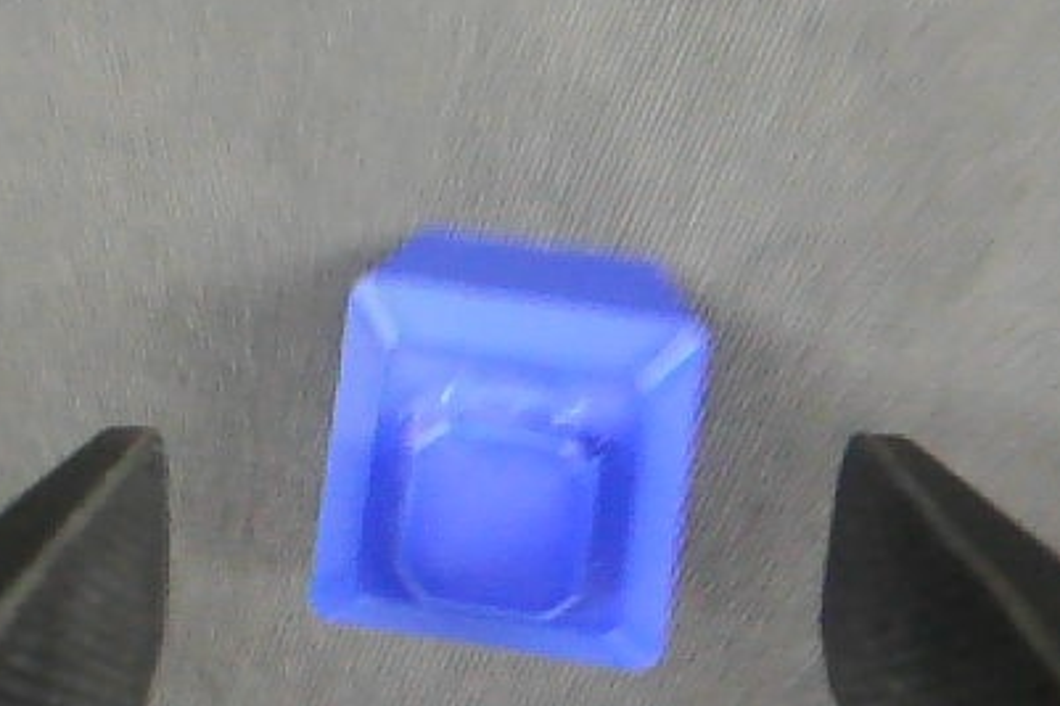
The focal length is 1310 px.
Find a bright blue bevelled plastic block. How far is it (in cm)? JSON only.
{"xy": [516, 416], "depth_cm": 16.3}
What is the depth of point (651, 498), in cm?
16.3
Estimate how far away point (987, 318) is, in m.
0.234
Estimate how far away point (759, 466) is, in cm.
23.7
